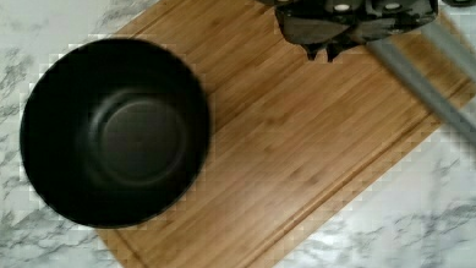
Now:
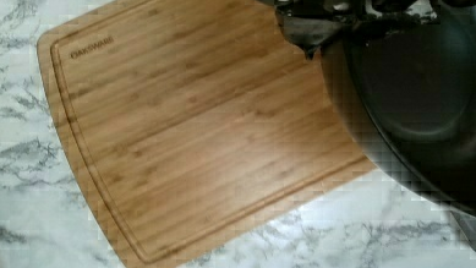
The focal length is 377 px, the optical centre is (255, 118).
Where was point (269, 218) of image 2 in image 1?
[310, 231]
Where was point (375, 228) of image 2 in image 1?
[427, 216]
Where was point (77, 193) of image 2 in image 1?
[103, 250]
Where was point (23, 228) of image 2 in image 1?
out of view
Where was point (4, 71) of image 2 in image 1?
[4, 141]
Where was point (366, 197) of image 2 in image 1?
[409, 184]
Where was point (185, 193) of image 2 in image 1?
[214, 224]
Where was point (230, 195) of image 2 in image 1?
[262, 215]
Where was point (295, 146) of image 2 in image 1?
[319, 147]
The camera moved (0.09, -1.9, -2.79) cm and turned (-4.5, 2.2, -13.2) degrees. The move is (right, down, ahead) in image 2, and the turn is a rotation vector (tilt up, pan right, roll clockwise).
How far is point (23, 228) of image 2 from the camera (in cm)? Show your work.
In image 1: out of view, so can't triangulate
Depth by eye ≈ 41.2 cm
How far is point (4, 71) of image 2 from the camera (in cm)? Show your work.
In image 1: (4, 141)
Lens distortion: small
Without the rotation = (4, 141) rotated by (4.5, -2.2, 13.2) degrees = (-14, 50)
Disparity in y = 50 - 71 = -21 px
Pixels from centre = 50 - 118 = -68 px
Depth = (focal length × move down - pixels from centre × move ahead) / disparity = (377 × (-1.9) - (-68) × (-2.79)) / (-21) = (-716.3 - 189.72) / (-21) = -906.02 / (-21) = 43.1 cm
